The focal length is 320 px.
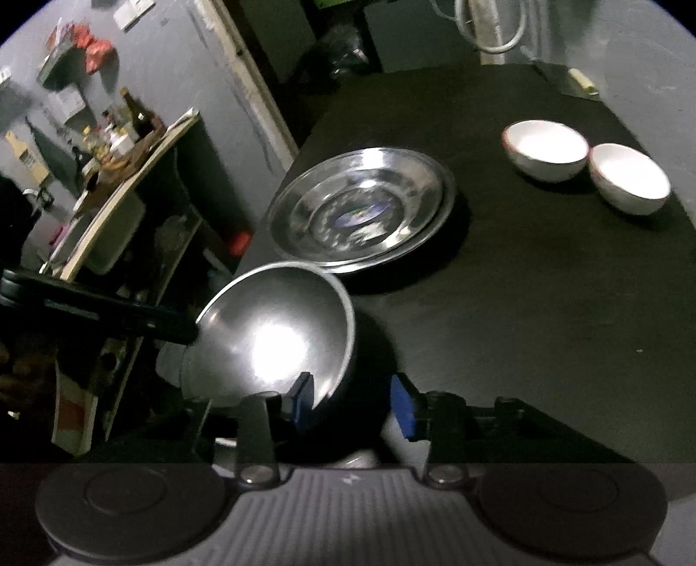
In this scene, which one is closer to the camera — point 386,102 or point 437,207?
point 437,207

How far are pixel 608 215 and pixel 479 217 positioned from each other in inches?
5.18

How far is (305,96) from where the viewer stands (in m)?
1.586

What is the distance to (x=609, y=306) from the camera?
18.3 cm

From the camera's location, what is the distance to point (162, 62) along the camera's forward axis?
722 millimetres

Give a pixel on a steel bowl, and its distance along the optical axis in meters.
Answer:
[278,331], 0.213 meters

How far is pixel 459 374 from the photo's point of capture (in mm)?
198

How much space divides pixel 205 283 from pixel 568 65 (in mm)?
1450

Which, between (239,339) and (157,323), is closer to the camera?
(157,323)

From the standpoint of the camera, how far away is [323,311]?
0.199m

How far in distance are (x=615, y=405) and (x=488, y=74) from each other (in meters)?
0.572

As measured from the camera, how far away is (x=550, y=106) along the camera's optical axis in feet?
1.119

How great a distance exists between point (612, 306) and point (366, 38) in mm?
1887

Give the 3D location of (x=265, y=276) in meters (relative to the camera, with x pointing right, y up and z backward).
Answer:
(-0.060, 0.017, -0.214)

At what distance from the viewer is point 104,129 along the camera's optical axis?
2.885 feet

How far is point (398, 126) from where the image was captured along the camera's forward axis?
39.9cm

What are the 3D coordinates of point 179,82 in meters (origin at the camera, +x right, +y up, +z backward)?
(-0.593, 0.744, -0.795)

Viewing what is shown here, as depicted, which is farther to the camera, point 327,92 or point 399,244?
point 327,92
